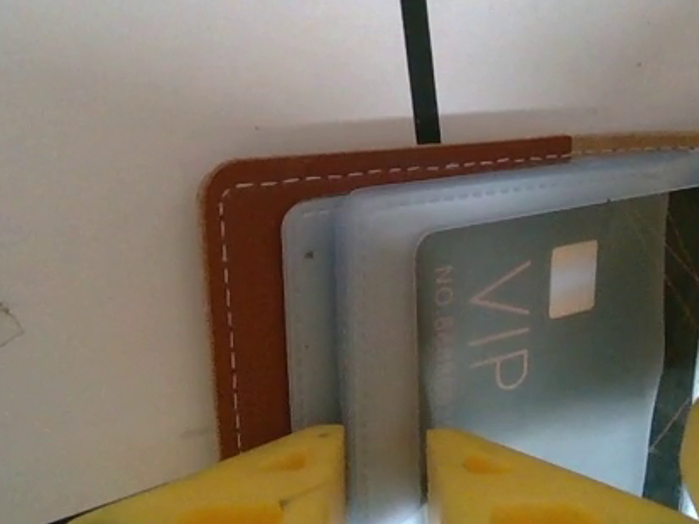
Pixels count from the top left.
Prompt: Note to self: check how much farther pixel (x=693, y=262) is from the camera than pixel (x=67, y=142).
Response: 2.8cm

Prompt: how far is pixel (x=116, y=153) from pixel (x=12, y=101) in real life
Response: 1.3cm

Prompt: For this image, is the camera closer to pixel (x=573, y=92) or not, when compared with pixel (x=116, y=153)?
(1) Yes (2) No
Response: 2

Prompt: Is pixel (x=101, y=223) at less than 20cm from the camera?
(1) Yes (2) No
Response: 1

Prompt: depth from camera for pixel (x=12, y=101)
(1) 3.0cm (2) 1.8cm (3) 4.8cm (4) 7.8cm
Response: 4

